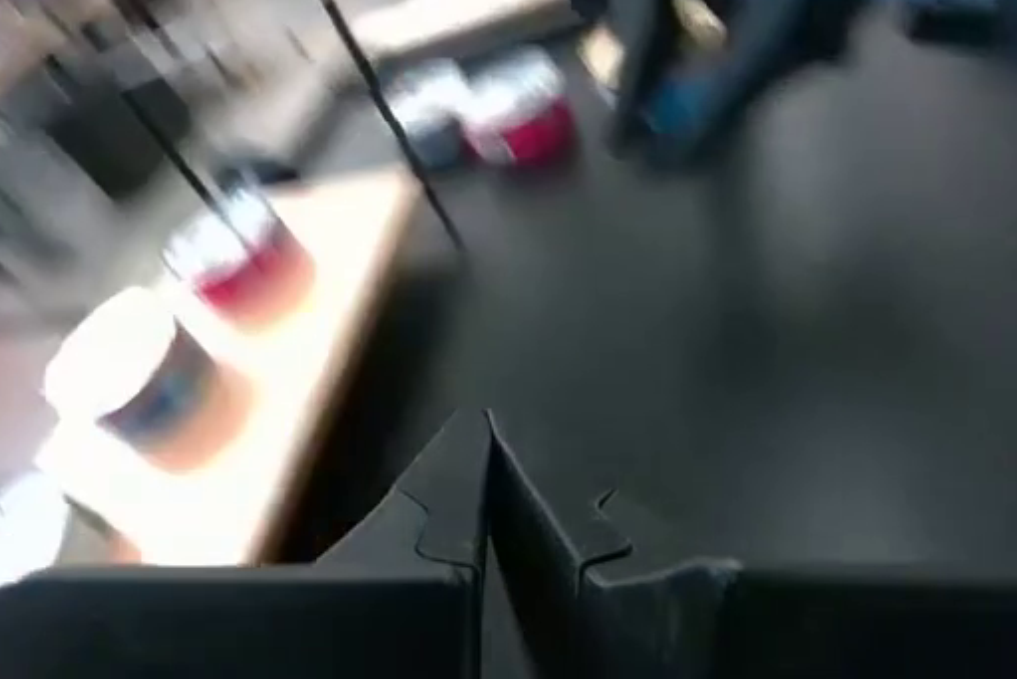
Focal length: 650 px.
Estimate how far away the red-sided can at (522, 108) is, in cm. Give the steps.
Actual span ≈ 8.0 cm
Opposite edges: (465, 121), (566, 99)
Span in pixels = √((566 - 465)² + (121 - 99)²) = 103 px
Depth = focal length · actual span / span in pixels = 650 · 8.0 / 103 = 50.5 cm
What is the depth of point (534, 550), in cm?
7.6
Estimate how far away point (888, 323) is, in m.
0.28
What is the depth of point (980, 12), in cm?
20.4
